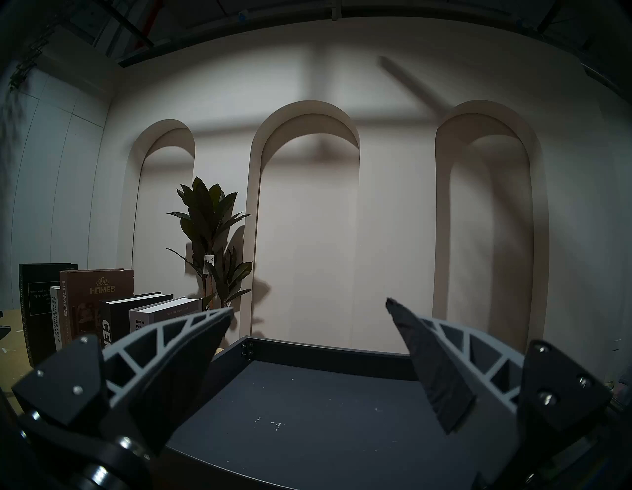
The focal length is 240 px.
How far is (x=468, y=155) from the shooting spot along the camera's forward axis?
1.617 m

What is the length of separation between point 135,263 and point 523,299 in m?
3.238

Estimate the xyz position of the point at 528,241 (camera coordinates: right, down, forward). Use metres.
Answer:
(1.541, -0.034, 1.503)

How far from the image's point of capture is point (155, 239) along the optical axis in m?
2.076

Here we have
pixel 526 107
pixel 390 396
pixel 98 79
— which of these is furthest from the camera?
pixel 98 79

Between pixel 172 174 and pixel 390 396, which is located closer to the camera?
pixel 390 396

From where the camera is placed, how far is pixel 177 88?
1903mm

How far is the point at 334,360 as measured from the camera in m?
0.506

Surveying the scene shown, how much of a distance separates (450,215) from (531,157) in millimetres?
772

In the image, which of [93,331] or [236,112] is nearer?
[93,331]

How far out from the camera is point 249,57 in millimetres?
1782

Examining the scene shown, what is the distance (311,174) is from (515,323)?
185.1cm

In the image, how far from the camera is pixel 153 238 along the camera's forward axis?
81.90 inches

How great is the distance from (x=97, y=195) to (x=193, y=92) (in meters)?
1.354

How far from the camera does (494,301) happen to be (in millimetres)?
1539

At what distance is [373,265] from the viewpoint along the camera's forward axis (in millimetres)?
1531

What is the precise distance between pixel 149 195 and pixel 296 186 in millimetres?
1436

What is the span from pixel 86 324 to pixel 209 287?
4.108 ft

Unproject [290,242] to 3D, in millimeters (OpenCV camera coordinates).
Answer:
(-171, -23, 1843)

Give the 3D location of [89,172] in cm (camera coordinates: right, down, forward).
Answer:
(-214.0, -70.5, 193.2)

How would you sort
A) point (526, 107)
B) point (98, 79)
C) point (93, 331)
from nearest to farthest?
1. point (93, 331)
2. point (526, 107)
3. point (98, 79)

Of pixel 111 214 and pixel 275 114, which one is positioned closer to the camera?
pixel 275 114

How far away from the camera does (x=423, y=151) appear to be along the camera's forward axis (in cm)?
150.0
